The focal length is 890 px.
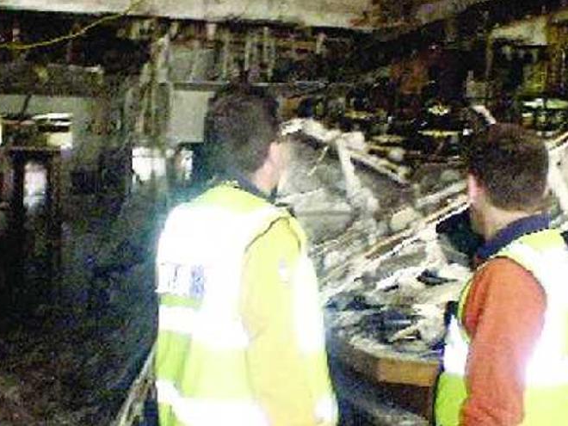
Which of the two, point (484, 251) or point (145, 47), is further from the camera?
point (145, 47)

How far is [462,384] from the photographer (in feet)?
8.97

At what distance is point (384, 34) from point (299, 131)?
4.00ft

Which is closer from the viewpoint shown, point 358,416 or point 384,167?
point 358,416

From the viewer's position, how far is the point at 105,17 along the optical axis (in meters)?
7.13

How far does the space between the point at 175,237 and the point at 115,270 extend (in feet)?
28.9

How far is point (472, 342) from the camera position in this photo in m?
2.54

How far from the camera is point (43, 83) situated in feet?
36.9

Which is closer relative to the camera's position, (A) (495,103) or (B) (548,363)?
(B) (548,363)

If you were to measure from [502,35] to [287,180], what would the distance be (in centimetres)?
254

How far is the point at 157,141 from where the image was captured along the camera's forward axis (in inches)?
449

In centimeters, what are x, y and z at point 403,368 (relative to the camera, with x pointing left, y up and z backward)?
(-64, -84, -478)

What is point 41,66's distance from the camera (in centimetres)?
1087

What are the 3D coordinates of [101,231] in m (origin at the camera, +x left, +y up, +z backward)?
(2.83, -0.29, -13.90)

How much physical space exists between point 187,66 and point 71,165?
15.6ft

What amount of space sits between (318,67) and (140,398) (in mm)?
4837

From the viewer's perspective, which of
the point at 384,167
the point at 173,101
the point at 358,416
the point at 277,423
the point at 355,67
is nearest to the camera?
the point at 277,423

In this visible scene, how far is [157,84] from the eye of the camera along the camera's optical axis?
34.4 feet

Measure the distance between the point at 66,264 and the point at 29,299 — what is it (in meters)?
0.82

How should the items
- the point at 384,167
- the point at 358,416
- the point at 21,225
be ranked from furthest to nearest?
the point at 21,225
the point at 384,167
the point at 358,416

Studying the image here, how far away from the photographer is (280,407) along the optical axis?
2539 millimetres

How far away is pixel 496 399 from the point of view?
246 cm

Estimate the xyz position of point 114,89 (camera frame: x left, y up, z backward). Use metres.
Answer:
(2.31, 1.69, -12.22)
